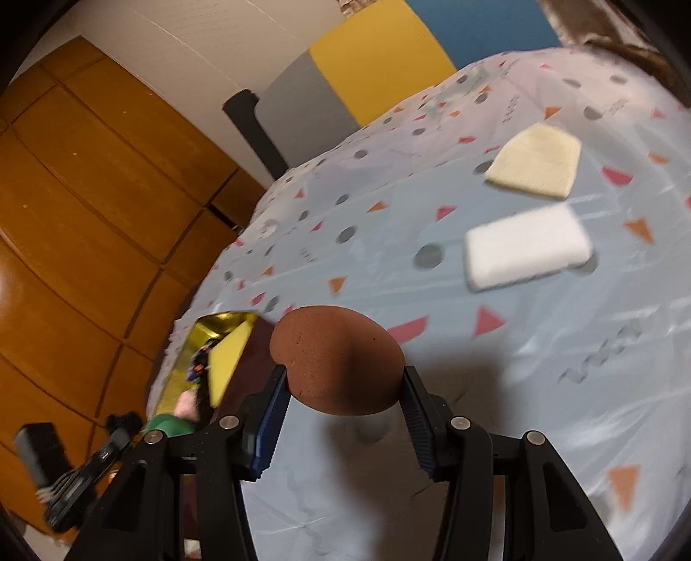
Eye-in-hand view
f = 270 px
In three-dimensional space, how far apart are the white sponge at (545, 240) and the brown puff at (344, 363)? Tell me briefly.
Answer:
Estimated: 0.163 meters.
Determine the physical width of the brown puff. Tell me briefly.
Answer:
Around 0.058 meters, I'd say.
distance from camera to the brown puff? Tell me briefly.
Answer:
It's about 0.101 meters away.
I want the one farther from the camera, the cloth at (334, 246) or the white sponge at (545, 240). Tell me briefly.
Answer:
the cloth
